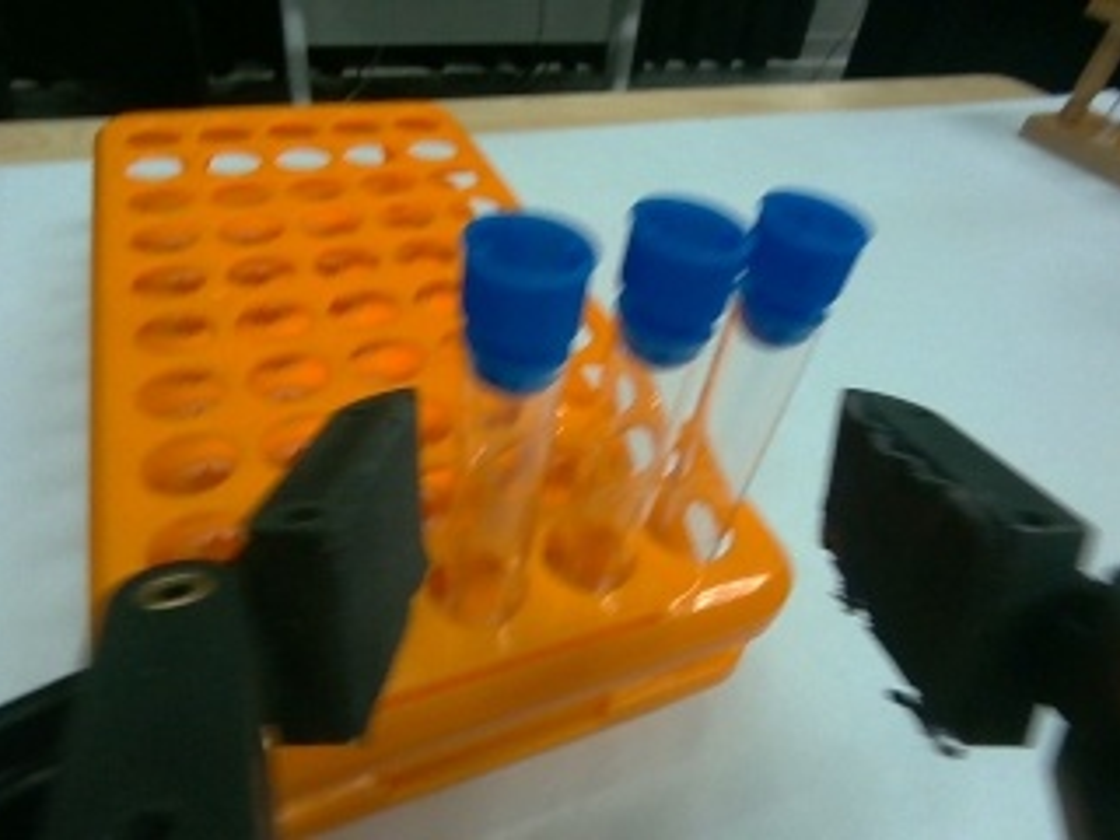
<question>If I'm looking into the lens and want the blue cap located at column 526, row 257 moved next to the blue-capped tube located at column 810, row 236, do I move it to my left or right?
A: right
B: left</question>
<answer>B</answer>
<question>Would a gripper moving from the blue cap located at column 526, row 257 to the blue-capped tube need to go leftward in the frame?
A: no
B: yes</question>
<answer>A</answer>
